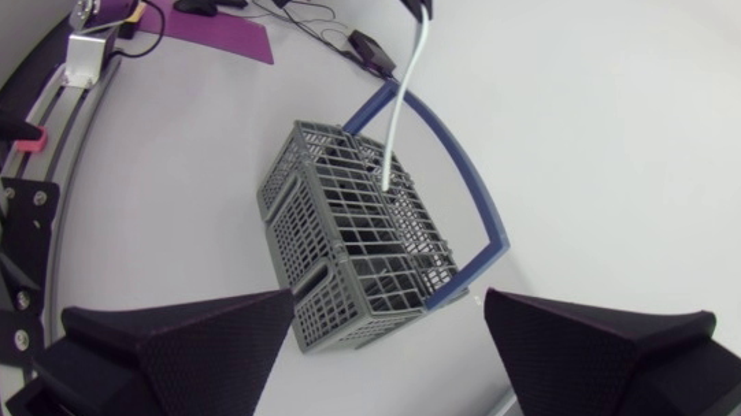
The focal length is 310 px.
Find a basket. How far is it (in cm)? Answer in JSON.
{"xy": [360, 252], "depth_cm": 25.3}
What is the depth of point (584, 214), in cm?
66.7
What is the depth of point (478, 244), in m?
0.705
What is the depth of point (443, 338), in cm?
43.0
